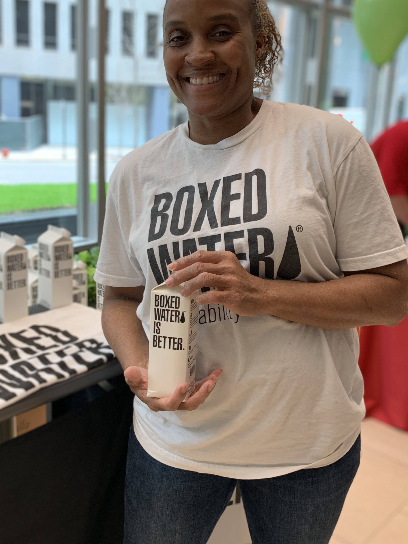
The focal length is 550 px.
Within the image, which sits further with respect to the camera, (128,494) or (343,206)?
(128,494)

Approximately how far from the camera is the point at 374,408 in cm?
294

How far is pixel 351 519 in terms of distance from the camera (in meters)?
2.18

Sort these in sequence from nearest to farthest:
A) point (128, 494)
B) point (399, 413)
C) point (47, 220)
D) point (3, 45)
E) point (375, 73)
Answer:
point (128, 494) → point (47, 220) → point (399, 413) → point (3, 45) → point (375, 73)

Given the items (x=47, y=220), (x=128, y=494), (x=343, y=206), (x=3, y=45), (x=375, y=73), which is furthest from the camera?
(x=375, y=73)

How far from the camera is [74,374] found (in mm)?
1233

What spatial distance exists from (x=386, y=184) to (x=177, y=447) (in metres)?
2.75

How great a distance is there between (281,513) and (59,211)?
11.0 ft

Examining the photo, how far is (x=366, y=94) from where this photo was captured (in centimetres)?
620

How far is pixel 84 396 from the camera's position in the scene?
147 centimetres

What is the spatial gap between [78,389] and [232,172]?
62 centimetres

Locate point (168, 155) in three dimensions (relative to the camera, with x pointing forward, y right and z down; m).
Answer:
(1.00, -0.07, -0.21)

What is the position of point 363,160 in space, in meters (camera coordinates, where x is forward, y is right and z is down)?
(0.89, 0.26, -0.18)

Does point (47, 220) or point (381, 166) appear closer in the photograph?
point (47, 220)

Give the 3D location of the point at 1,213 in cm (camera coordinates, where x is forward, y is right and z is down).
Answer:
(326, -122, -35)

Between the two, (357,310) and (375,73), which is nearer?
(357,310)

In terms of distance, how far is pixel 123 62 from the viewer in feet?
13.6

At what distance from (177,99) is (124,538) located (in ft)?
2.90

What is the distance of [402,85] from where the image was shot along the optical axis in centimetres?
653

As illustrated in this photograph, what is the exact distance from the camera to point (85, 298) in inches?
68.1

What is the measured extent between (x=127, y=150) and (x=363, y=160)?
3.59 meters

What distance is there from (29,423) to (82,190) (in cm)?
283

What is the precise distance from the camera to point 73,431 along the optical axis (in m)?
1.21
